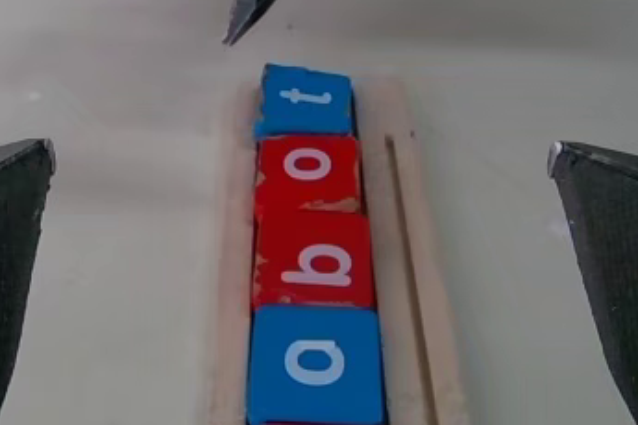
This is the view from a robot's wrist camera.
(1) Ignore everything else; how wide is the blue block at (317, 355)?
Solution: About 0.031 m across.
